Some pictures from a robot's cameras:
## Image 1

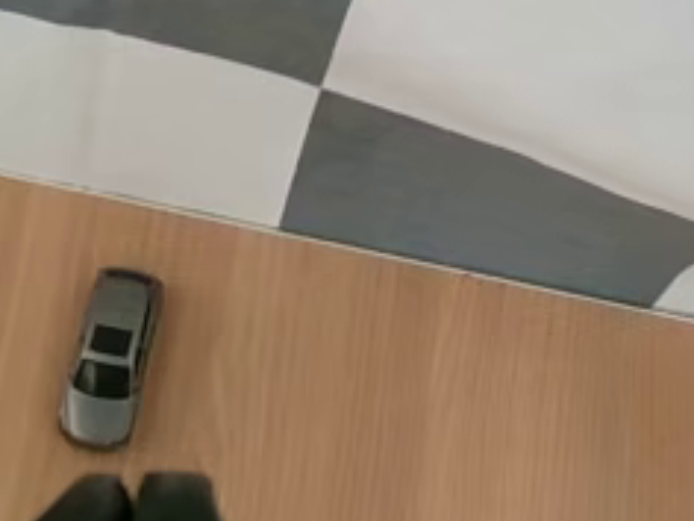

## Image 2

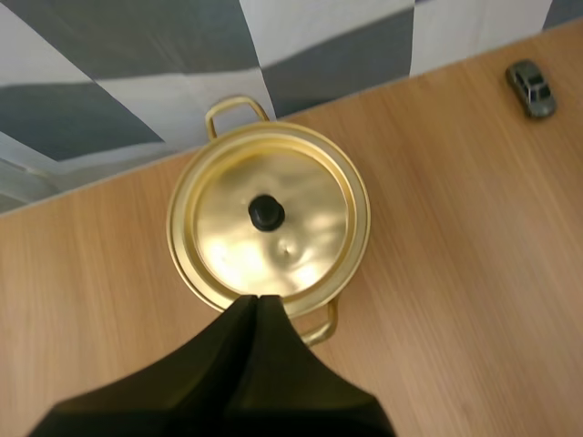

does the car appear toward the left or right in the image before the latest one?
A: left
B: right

A: left

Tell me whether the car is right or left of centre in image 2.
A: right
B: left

A: right

